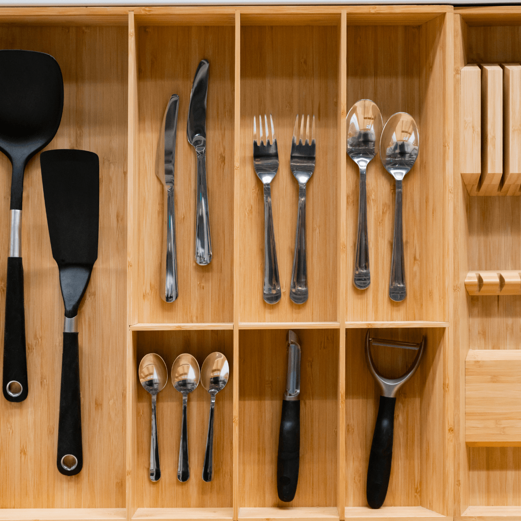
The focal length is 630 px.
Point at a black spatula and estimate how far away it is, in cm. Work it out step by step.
Pixel: (19, 135)
Endpoints: (13, 50), (16, 400)
Size in pixels = √((16 - 13)² + (400 - 50)²) = 350 px
Physical size ≈ 35.7 cm
Distance from the camera = focal length · physical size / size in pixels = 630 · 35.7 / 350 = 64.3 cm
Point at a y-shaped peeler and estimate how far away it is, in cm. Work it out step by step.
Pixel: (385, 419)
Endpoints: (374, 507), (395, 341)
Size in pixels = √((395 - 374)² + (507 - 341)²) = 167 px
Physical size ≈ 17.3 cm
Distance from the camera = focal length · physical size / size in pixels = 630 · 17.3 / 167 = 65.3 cm
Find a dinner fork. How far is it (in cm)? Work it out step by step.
Pixel: (266, 177)
Endpoints: (263, 115), (272, 303)
Size in pixels = √((272 - 263)² + (303 - 115)²) = 188 px
Physical size ≈ 19.7 cm
Distance from the camera = focal length · physical size / size in pixels = 630 · 19.7 / 188 = 66.0 cm
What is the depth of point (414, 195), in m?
0.67
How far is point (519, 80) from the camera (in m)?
0.62
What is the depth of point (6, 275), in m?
0.67
